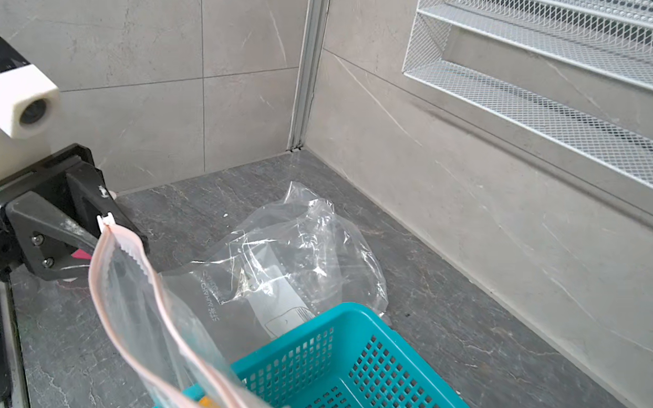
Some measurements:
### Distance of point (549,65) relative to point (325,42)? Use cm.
My estimate is 48.8 cm.

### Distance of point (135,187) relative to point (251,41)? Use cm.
My estimate is 40.6 cm.

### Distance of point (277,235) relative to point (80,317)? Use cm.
My estimate is 31.5 cm.

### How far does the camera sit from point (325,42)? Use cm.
The depth is 89.9 cm.

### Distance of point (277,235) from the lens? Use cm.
Depth: 57.2 cm.

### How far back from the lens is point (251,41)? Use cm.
It's about 80.9 cm away.

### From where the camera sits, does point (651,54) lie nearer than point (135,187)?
Yes

